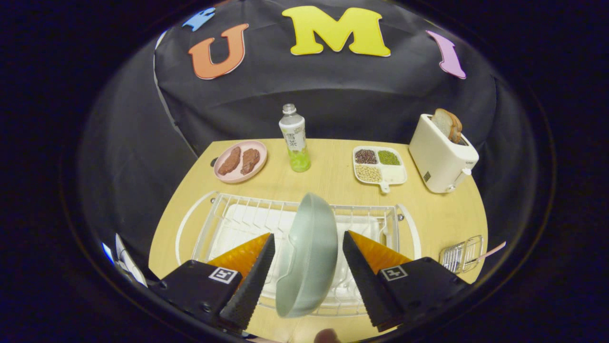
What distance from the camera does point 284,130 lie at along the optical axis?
1.170 feet

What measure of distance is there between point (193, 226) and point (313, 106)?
640 millimetres

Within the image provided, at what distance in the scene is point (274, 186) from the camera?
1.444 ft

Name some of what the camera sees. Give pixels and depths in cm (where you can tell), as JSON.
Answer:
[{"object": "small wire basket", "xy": [460, 253]}, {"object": "wooden table", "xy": [428, 214], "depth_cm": 31.4}, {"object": "pale grey-green plate", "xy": [309, 257]}, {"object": "pink spoon handle", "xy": [495, 249]}, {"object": "drink bottle", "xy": [295, 139], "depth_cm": 37.4}, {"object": "white wire dish rack", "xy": [228, 214]}]

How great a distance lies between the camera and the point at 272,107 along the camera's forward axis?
0.553 meters

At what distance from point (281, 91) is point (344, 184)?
1.463ft

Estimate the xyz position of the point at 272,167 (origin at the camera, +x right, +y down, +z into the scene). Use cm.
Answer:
(-12.2, -3.0, 50.1)

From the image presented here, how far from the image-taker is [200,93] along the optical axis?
45.6 centimetres

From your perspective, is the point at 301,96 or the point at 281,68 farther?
the point at 301,96

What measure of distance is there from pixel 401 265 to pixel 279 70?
24.89 inches

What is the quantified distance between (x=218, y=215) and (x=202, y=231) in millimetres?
90

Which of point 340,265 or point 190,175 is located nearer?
point 340,265

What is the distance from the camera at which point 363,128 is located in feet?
1.915

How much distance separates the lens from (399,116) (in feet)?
1.628

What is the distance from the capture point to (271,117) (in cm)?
59.3

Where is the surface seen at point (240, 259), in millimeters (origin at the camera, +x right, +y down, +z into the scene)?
(-51, 72, 89)

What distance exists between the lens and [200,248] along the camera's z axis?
0.887 ft

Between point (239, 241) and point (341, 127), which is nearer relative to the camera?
point (239, 241)
